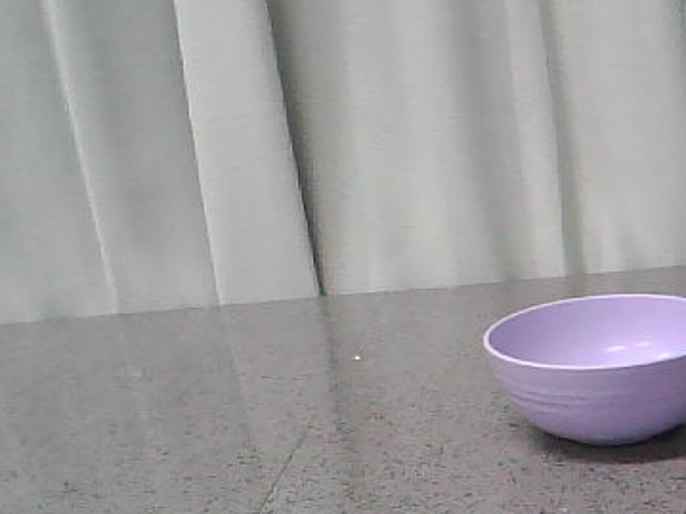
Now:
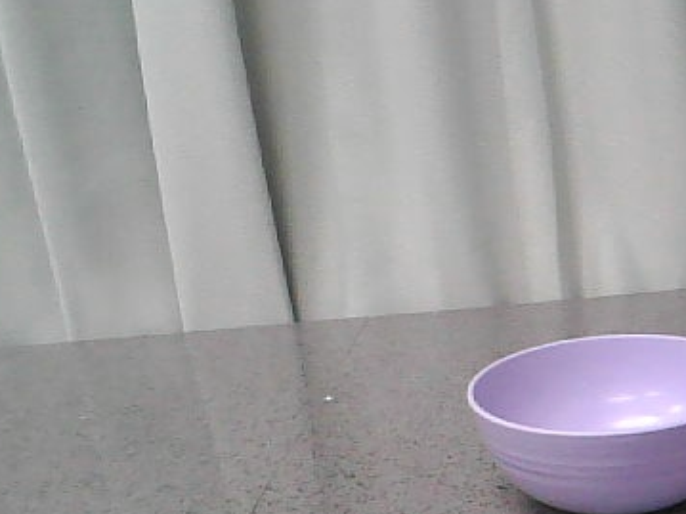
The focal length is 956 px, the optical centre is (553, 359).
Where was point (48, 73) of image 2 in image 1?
[98, 68]
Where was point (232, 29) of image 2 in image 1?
[265, 28]
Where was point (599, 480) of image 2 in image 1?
[595, 407]
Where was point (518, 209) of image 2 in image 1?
[526, 192]
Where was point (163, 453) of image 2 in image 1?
[213, 402]
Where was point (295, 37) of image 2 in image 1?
[322, 35]
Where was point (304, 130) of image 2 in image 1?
[330, 121]
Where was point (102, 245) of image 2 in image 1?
[145, 226]
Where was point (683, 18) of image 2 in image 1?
[676, 17]
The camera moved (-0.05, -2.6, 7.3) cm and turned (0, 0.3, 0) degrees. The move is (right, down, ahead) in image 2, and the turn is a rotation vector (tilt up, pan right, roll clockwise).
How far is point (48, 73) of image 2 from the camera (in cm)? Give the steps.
In image 1: (98, 68)
Lens distortion: small
Without the rotation = (98, 68) rotated by (0, -0.3, 0) degrees = (92, 67)
Shift in x = 92 - 48 = 44 px
Pixels from centre = 92 - 553 = -461 px
Depth = (focal length * move right - pixels from centre * move ahead) / shift = (956 * (-0.05) - (-461) * 7.3) / 44 = (-47.8 - (-3365.3)) / 44 = 3317.5 / 44 = 75.4 cm
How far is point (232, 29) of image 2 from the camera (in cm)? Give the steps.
In image 1: (265, 28)
Lens distortion: small
Without the rotation = (265, 28) rotated by (0, -0.3, 0) degrees = (260, 27)
Shift in x = 260 - 232 = 28 px
Pixels from centre = 260 - 553 = -293 px
Depth = (focal length * move right - pixels from centre * move ahead) / shift = (956 * (-0.05) - (-293) * 7.3) / 28 = (-47.8 - (-2138.9)) / 28 = 2091.1 / 28 = 74.7 cm
